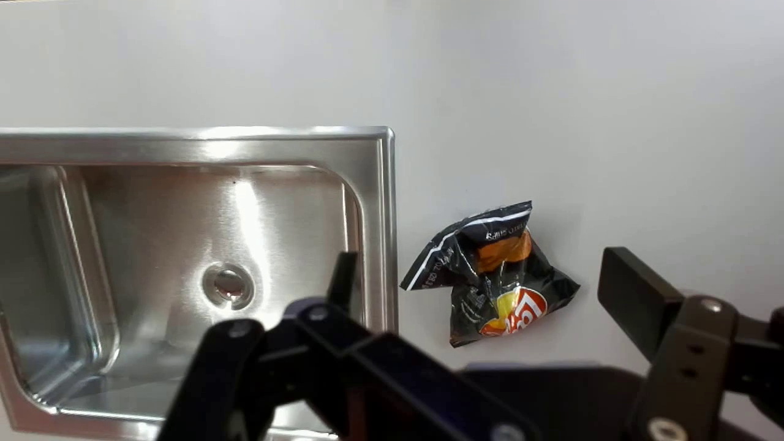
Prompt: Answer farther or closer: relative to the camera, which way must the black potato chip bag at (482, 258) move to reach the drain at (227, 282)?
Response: Farther.

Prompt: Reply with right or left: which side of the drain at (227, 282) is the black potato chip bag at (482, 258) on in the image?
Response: Right.

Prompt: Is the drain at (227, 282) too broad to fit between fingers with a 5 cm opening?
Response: Yep.

